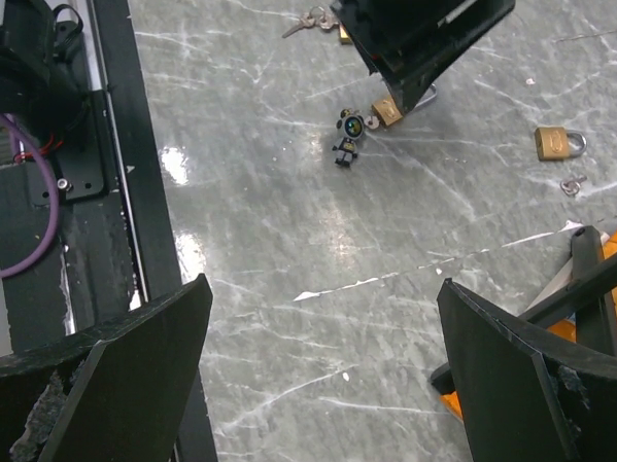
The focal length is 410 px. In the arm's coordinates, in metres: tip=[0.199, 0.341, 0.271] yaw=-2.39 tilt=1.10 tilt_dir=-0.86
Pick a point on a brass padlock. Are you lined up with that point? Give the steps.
Brass padlock: pixel (552, 144)
Where the gripper would land, going straight down: (313, 317)
Offset right in the image ≈ 0.263 m
Offset up in the image ≈ 0.189 m
Image right, in the arm's axes = (cos(yaw), sin(yaw)) = (cos(-2.39), sin(-2.39)) = (-0.731, -0.683)
Image up, in the arm's axes = (-sin(yaw), cos(yaw)) = (0.683, -0.731)
Move = offset right × image right + offset up × image up = 0.263 × (-0.731, -0.683) + 0.189 × (0.683, -0.731) = (-0.063, -0.318) m
New position = tip + move = (0.199, 0.341) + (-0.063, -0.318) = (0.136, 0.023) m
Length of the move = √((-0.063)² + (-0.318)²) = 0.324 m
Lined up (within 0.02 m)? 0.324 ≥ 0.02, so no
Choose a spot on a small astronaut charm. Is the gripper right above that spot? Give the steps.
Small astronaut charm: pixel (351, 123)
Where the gripper would land, going straight down: (313, 317)
Offset right in the image ≈ 0.036 m
Offset up in the image ≈ 0.199 m
Image right, in the arm's axes = (cos(yaw), sin(yaw)) = (cos(-2.39), sin(-2.39)) = (-0.731, -0.683)
Image up, in the arm's axes = (-sin(yaw), cos(yaw)) = (0.683, -0.731)
Move = offset right × image right + offset up × image up = 0.036 × (-0.731, -0.683) + 0.199 × (0.683, -0.731) = (0.110, -0.170) m
New position = tip + move = (0.199, 0.341) + (0.110, -0.170) = (0.309, 0.171) m
Length of the move = √(0.110² + (-0.170)²) = 0.202 m
Lined up (within 0.02 m)? 0.202 ≥ 0.02, so no
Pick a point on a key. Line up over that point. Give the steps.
Key: pixel (307, 21)
Where the gripper would land, going straight down: (313, 317)
Offset right in the image ≈ -0.011 m
Offset up in the image ≈ 0.335 m
Image right, in the arm's axes = (cos(yaw), sin(yaw)) = (cos(-2.39), sin(-2.39)) = (-0.731, -0.683)
Image up, in the arm's axes = (-sin(yaw), cos(yaw)) = (0.683, -0.731)
Move = offset right × image right + offset up × image up = -0.011 × (-0.731, -0.683) + 0.335 × (0.683, -0.731) = (0.237, -0.237) m
New position = tip + move = (0.199, 0.341) + (0.237, -0.237) = (0.436, 0.104) m
Length of the move = √(0.237² + (-0.237)²) = 0.335 m
Lined up already (within 0.02 m)? 0.335 ≥ 0.02, so no
